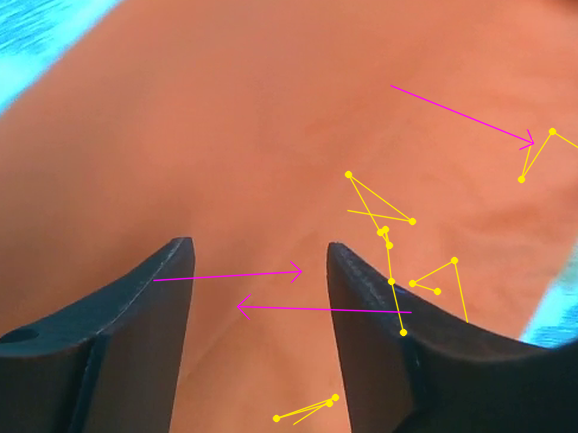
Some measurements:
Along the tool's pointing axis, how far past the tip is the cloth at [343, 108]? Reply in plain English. I'd say 10.5 cm.
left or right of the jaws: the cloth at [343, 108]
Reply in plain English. Right.
